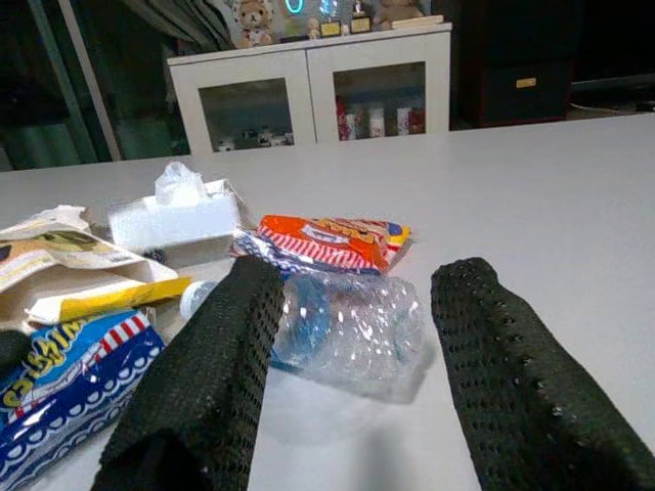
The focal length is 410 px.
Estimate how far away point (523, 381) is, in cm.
6.3
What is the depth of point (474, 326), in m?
0.08
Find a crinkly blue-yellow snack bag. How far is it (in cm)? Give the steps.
Position in the image: (69, 389)
Edges: (31, 344), (94, 433)
Apparent span = √((94 − 31)² + (433 − 344)²) = 109 px
Actual span ≈ 5.5 cm
Depth = focal length × actual span ÷ apparent span = 410 × 5.5 ÷ 109 = 20.7 cm
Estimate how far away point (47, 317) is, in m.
0.22
